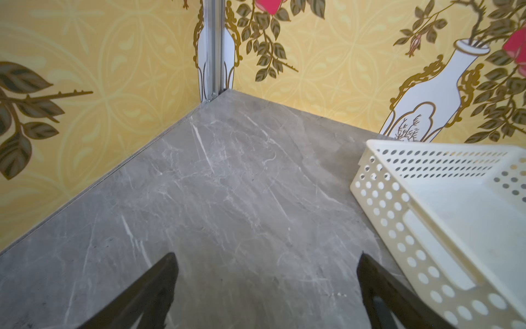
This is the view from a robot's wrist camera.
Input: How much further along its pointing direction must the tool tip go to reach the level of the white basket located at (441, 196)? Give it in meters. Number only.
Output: 0.190
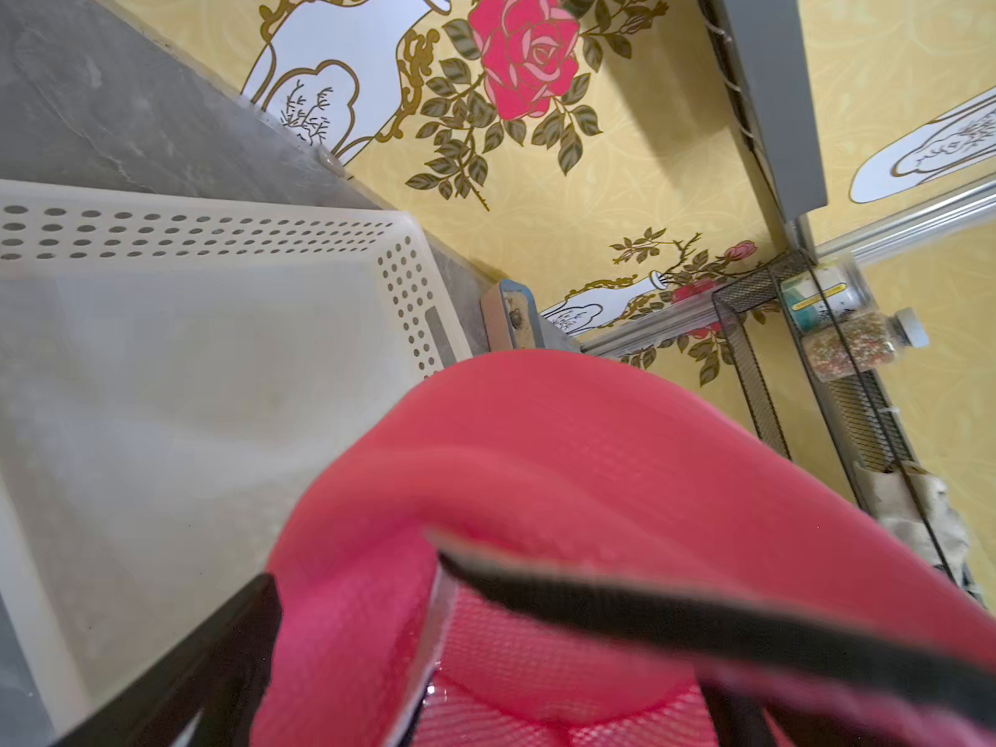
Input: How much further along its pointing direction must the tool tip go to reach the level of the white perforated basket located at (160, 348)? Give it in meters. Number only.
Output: 0.210
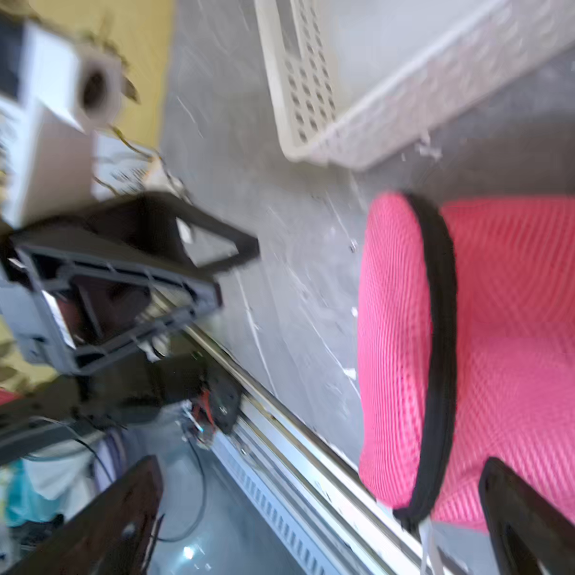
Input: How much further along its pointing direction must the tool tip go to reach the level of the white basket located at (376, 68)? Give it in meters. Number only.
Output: 0.280
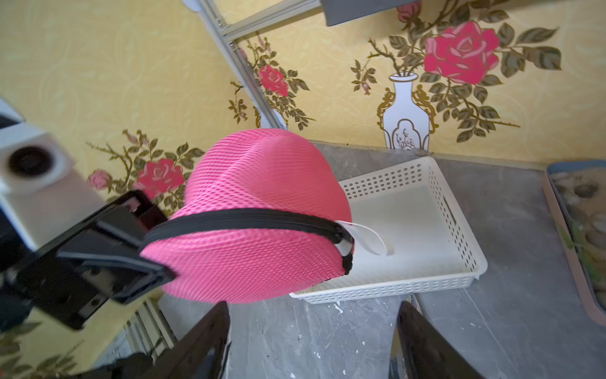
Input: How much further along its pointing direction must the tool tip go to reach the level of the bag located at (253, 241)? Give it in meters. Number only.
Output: 0.048
